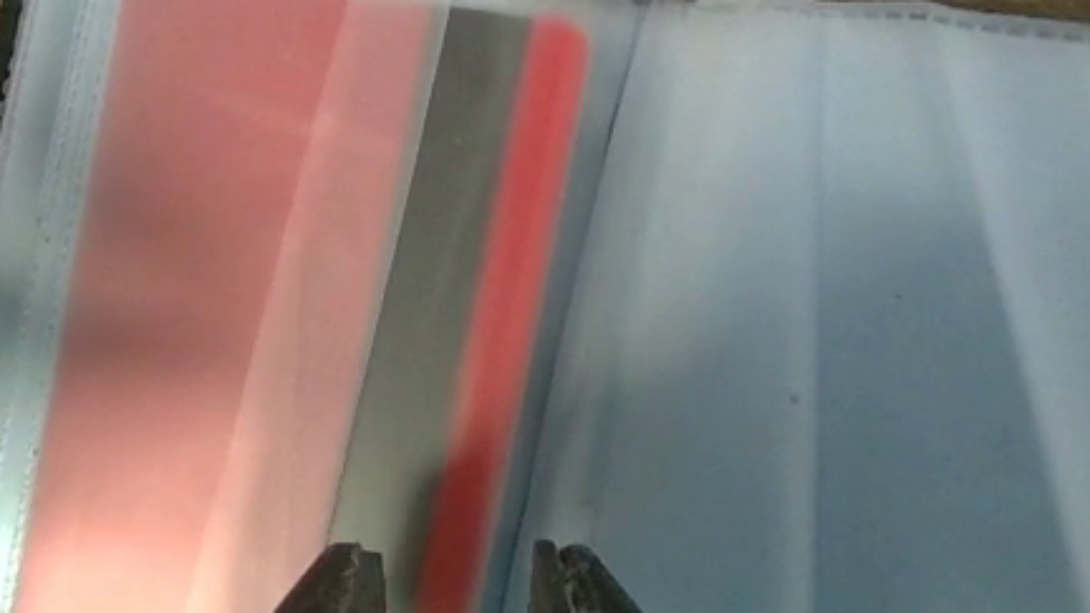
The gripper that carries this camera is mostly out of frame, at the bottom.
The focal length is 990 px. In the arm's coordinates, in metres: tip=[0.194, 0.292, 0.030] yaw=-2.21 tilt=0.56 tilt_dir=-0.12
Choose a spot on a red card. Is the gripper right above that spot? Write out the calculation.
Red card: at (220, 354)
Spot straight below the gripper: (479, 585)
Error right in the image ≈ -0.031 m
Error up in the image ≈ 0.023 m
Image right, in the arm's axes = (cos(yaw), sin(yaw)) = (cos(-2.21), sin(-2.21)) = (-0.597, -0.803)
Image up, in the arm's axes = (-sin(yaw), cos(yaw)) = (0.803, -0.597)
Move = error right * image right + error up * image up = -0.031 * (-0.597, -0.803) + 0.023 * (0.803, -0.597) = (0.037, 0.011) m
New position = tip + move = (0.194, 0.292) + (0.037, 0.011) = (0.231, 0.303) m
Distance to move = sqrt(0.037^2 + 0.011^2) = 0.039 m
Lined up (within 0.02 m)? 0.039 >= 0.02, so no
